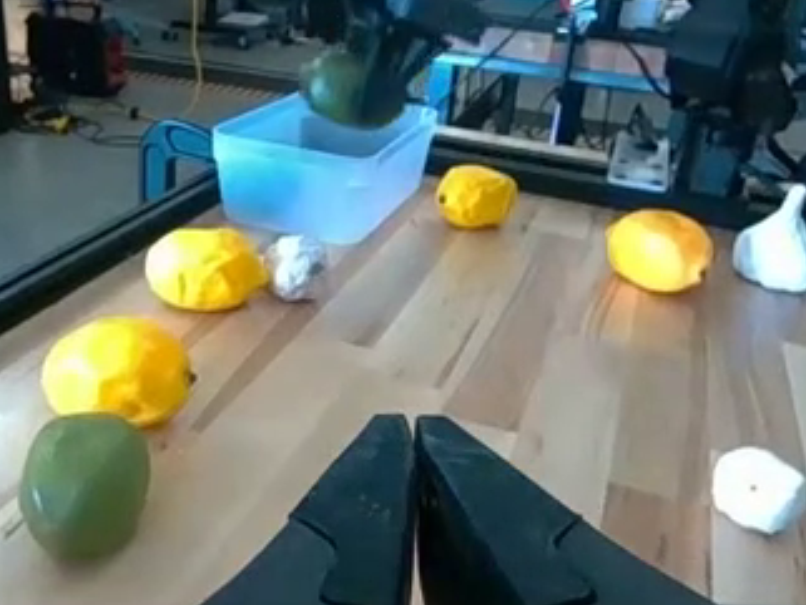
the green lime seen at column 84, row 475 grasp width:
4 cm
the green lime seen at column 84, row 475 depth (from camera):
29 cm
